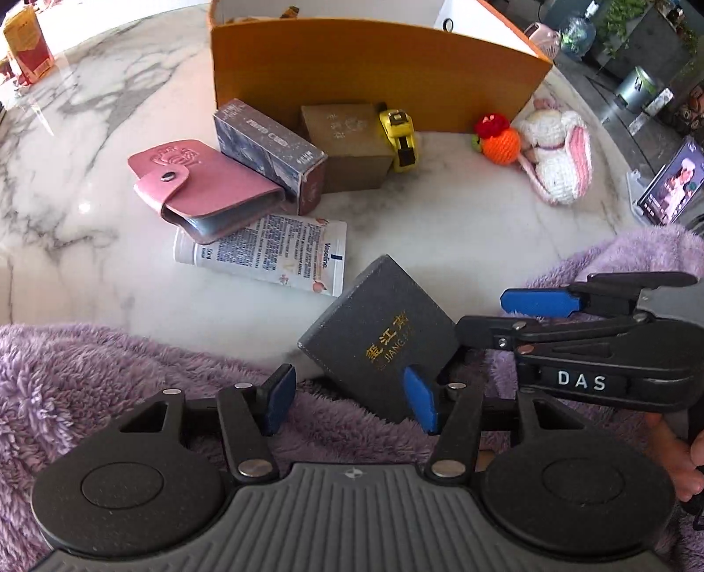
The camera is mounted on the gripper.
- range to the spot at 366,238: 24.0 cm
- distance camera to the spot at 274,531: 4.3 cm
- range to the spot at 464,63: 20.7 cm
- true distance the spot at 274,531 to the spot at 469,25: 47.4 cm
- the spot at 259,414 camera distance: 9.5 cm
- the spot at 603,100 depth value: 145.9 cm
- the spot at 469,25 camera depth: 28.8 cm
